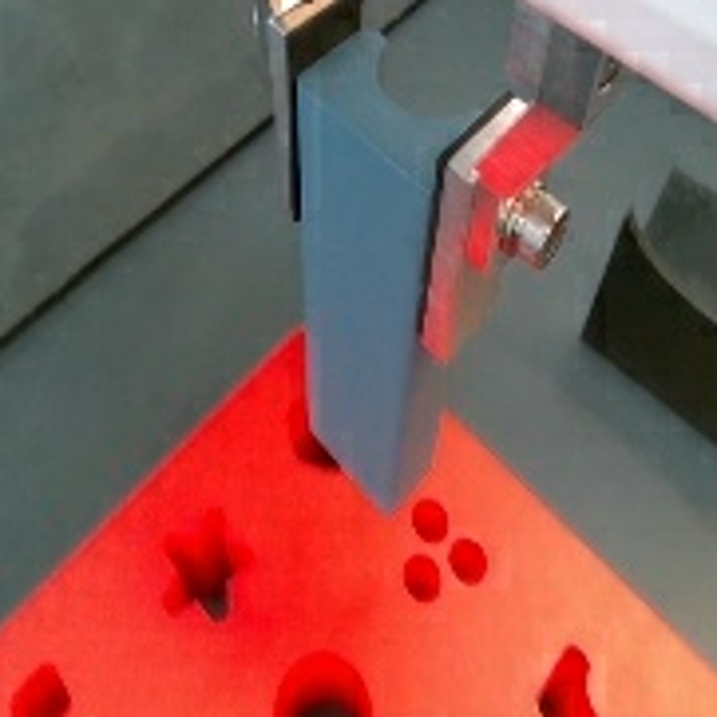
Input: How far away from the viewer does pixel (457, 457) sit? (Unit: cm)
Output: ~27.5 centimetres
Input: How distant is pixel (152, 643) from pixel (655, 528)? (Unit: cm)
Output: ~24.6 centimetres
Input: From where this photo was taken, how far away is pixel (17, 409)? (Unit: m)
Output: ~0.339 metres
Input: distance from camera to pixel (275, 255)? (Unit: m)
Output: ~0.400 metres
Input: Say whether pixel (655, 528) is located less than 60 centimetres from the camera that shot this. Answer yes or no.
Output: yes
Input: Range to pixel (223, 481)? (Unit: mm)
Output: ~266 millimetres
